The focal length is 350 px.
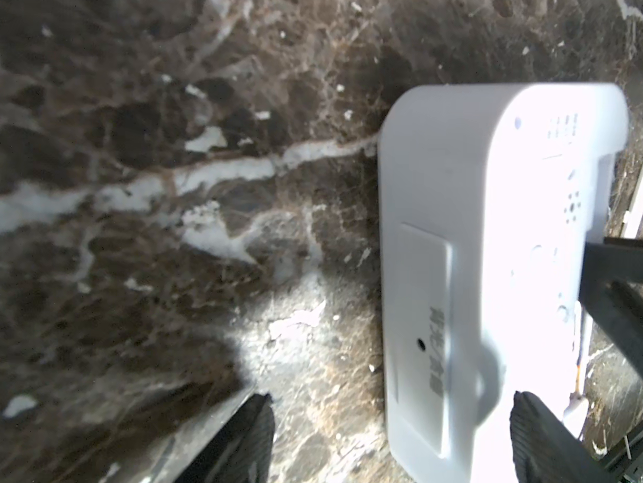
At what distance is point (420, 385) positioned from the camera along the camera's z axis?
0.110 metres

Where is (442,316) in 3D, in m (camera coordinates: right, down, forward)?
(0.033, 0.019, 0.092)

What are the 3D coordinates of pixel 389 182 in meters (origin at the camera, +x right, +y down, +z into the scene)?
(0.020, -0.016, 0.101)

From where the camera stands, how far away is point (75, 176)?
0.081 meters

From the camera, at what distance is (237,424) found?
0.296 ft

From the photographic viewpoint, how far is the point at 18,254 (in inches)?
3.20

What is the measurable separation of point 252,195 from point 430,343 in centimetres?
6.2

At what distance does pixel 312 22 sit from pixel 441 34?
4.8 centimetres

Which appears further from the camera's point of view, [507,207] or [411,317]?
[411,317]

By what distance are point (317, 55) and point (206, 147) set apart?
0.121 ft

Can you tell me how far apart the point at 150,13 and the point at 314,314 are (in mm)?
84

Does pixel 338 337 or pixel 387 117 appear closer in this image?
pixel 387 117

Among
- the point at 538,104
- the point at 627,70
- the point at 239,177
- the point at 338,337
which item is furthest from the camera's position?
the point at 627,70

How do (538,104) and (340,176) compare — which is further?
(340,176)

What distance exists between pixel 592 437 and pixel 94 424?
1.215 ft

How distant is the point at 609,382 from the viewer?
28.2 centimetres

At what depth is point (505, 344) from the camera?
3.57 inches

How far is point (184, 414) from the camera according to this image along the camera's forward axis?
0.106 meters

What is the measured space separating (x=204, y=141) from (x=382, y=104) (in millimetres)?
53

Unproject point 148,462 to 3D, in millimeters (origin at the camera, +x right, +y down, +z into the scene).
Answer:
(-42, 52, 106)

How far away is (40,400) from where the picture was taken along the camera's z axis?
91mm

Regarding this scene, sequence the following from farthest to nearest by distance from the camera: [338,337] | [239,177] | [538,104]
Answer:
[338,337] → [239,177] → [538,104]

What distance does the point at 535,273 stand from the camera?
0.091 meters
